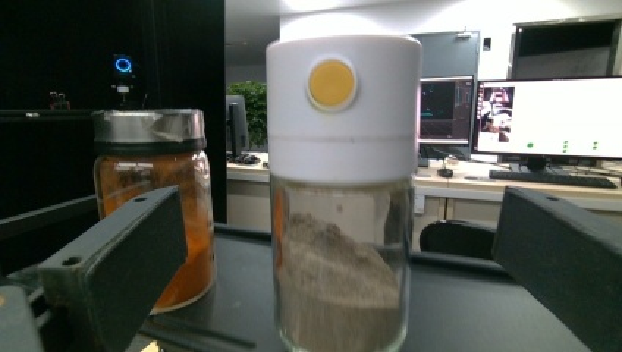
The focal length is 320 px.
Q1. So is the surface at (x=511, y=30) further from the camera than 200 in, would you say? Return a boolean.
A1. false

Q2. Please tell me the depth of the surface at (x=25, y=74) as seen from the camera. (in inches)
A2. approximately 41.7 in

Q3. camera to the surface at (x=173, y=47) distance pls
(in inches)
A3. approximately 54.9 in

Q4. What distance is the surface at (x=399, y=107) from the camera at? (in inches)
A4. approximately 4.8 in

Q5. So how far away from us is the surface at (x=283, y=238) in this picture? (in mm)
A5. approximately 132 mm

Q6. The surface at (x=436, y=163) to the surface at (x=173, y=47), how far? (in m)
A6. approximately 1.407 m

